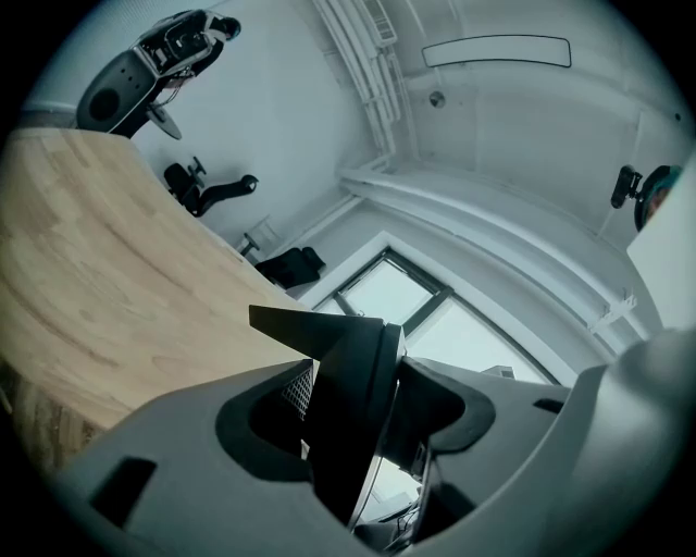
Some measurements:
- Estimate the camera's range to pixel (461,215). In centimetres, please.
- The camera is 110.7 centimetres from pixel (461,215).
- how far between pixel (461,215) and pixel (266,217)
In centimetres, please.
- The distance is about 222.7 centimetres.
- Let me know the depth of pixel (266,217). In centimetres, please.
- Roughly 200.8 centimetres.
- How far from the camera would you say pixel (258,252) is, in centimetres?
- 199.2 centimetres from the camera.
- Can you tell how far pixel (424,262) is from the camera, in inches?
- Estimated at 60.7 inches.
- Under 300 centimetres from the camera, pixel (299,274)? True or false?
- True.
